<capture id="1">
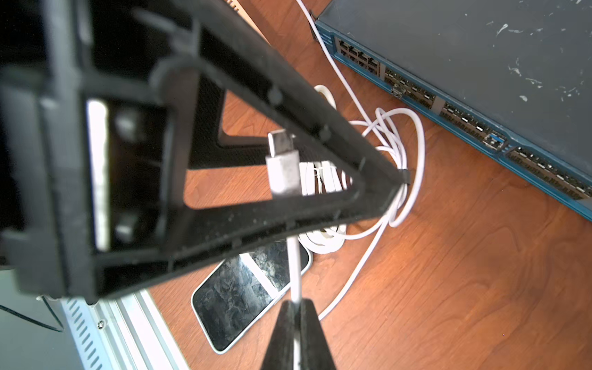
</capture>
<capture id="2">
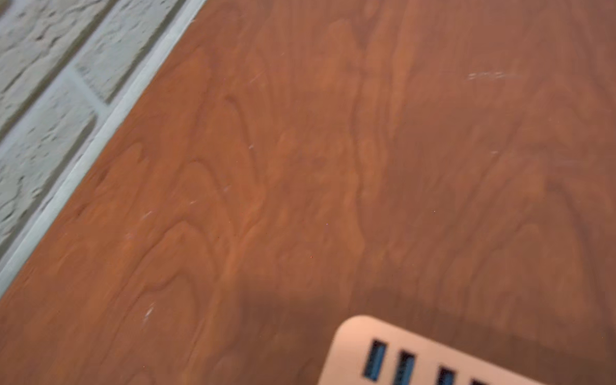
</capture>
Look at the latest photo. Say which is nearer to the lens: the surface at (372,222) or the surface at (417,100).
The surface at (372,222).

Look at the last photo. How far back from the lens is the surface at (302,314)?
15.9 centimetres.

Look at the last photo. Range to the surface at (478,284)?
15.3 centimetres.

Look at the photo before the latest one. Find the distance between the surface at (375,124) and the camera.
24.7 centimetres.

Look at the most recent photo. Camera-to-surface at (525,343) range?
13.8 centimetres.

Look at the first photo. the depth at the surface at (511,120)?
18.8 centimetres.

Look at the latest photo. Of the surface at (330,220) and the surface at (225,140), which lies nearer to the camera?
The surface at (330,220).

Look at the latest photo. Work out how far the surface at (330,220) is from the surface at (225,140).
9.1 centimetres.

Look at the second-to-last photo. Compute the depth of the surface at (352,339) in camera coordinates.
22.9 centimetres.

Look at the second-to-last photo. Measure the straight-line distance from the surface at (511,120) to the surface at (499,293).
13.9 centimetres.

